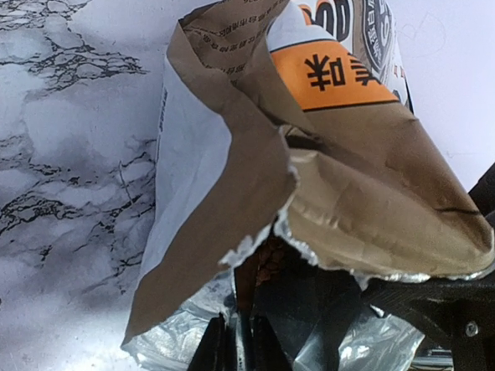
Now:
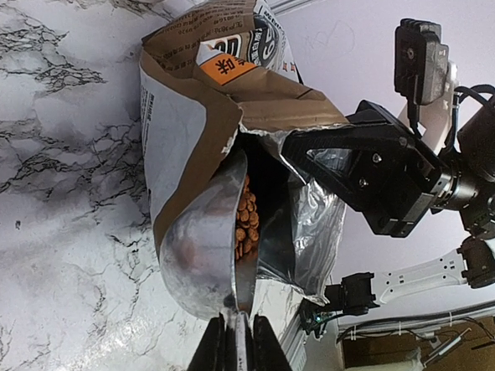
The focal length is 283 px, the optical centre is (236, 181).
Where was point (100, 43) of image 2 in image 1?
[140, 16]
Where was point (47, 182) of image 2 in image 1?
[41, 238]
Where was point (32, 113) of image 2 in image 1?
[19, 126]
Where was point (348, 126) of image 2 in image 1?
moved
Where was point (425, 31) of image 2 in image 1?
moved
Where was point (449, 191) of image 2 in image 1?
out of view
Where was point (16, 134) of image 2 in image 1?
out of view
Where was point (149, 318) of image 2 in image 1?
out of view
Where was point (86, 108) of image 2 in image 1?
[112, 114]
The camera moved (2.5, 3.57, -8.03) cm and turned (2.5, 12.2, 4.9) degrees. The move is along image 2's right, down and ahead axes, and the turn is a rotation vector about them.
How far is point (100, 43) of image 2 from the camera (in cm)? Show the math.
Match in image 1: (140, 16)
Lens distortion: too large to triangulate
Depth by eye ≈ 22.1 cm
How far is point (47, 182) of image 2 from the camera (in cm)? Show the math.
Match in image 1: (41, 238)
Lens distortion: too large to triangulate
Depth by eye ≈ 16.0 cm
